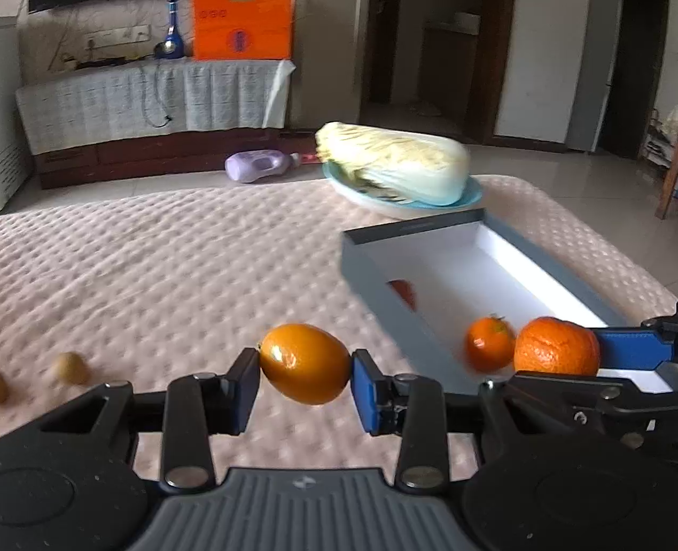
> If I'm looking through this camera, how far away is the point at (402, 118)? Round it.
Approximately 287 cm
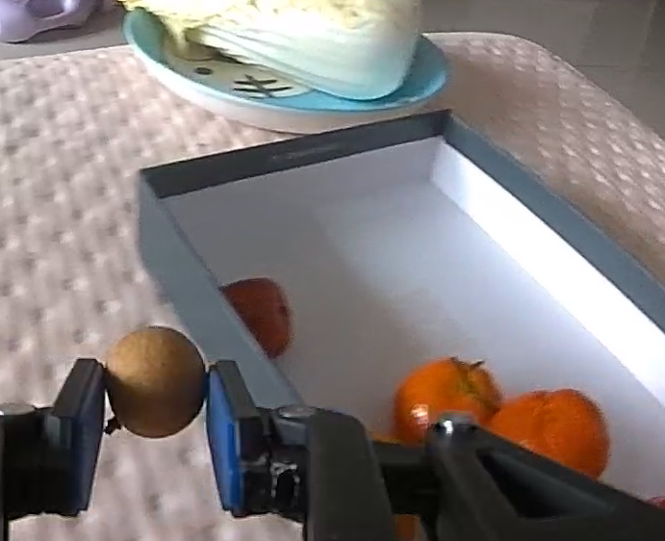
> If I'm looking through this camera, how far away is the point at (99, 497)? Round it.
Approximately 21 cm
